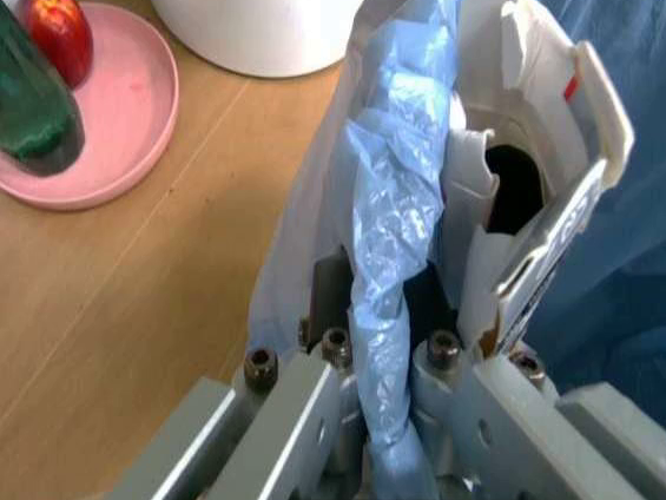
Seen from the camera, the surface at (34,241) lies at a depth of 38.2 cm.
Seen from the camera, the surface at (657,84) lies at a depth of 17.8 cm.
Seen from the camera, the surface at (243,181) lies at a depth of 44.2 cm.
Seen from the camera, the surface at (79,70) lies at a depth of 41.8 cm.
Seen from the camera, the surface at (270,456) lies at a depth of 6.8 cm.
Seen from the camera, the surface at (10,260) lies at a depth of 37.2 cm.
